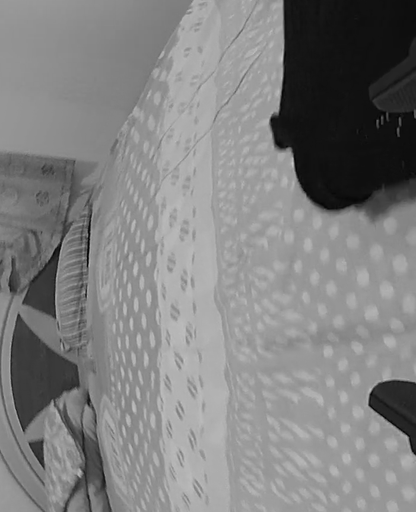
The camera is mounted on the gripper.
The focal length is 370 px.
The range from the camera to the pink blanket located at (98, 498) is 41 in.
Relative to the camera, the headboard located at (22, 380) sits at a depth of 57 in.
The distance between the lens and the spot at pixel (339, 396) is 9 in.
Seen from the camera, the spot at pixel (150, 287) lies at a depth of 25 in.
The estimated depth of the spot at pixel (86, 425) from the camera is 46 in.
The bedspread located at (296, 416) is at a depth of 11 in.
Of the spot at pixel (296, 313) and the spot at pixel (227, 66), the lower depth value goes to the spot at pixel (296, 313).
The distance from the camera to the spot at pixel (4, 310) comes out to 60 in.
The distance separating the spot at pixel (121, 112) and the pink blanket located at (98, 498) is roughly 79 in.
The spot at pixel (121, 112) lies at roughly 82 in from the camera.
